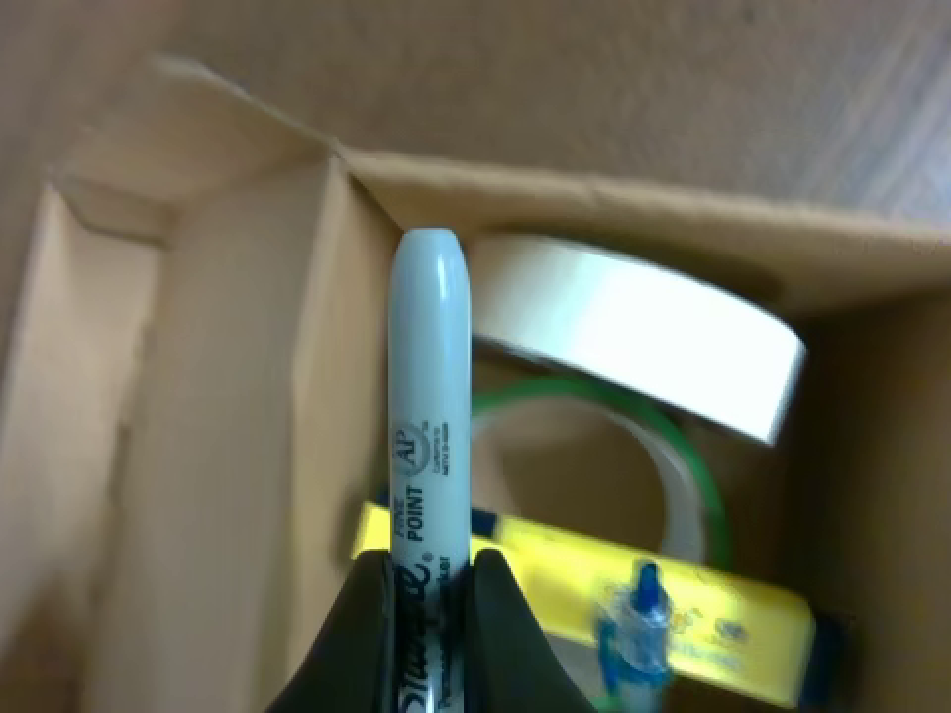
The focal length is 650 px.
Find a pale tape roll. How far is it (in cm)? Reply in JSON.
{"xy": [583, 307], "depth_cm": 13.9}
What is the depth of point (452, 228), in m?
0.16
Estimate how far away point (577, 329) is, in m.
0.14
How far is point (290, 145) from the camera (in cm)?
14.8
